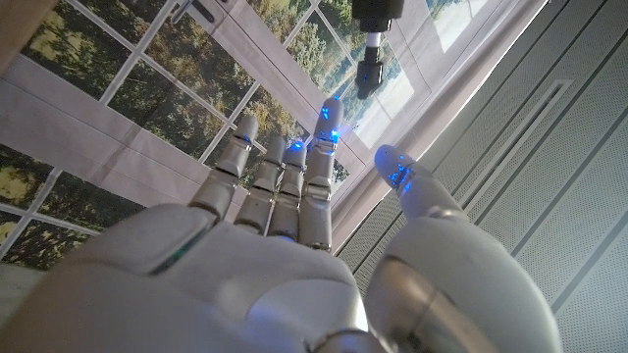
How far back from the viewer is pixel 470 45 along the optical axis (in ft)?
2.462

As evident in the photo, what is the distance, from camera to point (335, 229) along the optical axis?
2.641 feet

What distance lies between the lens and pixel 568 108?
1.170 metres

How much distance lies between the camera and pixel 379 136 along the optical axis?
2.440 feet

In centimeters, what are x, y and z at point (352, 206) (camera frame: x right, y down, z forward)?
(12.6, 7.4, 79.4)

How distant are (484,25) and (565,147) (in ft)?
2.728

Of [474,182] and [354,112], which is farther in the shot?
[474,182]

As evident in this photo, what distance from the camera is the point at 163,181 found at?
1.711 feet

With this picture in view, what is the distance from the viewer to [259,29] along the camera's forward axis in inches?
19.27

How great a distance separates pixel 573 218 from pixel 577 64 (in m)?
0.899

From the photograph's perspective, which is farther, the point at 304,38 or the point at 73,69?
the point at 304,38

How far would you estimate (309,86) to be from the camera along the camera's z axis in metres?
0.585

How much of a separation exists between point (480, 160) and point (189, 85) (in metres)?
1.526

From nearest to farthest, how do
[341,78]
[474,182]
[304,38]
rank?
[304,38]
[341,78]
[474,182]

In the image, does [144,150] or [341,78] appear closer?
[144,150]

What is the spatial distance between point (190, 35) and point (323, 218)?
50.6 cm

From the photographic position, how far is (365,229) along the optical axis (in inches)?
61.20

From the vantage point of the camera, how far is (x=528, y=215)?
3.482 ft

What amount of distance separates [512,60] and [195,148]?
204.5cm

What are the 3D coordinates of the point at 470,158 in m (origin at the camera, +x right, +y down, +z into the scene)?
(0.953, -0.149, 1.372)

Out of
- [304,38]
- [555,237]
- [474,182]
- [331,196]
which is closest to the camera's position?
[304,38]

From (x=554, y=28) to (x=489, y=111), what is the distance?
2.143ft

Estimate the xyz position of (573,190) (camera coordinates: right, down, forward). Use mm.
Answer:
(1162, 27, 999)
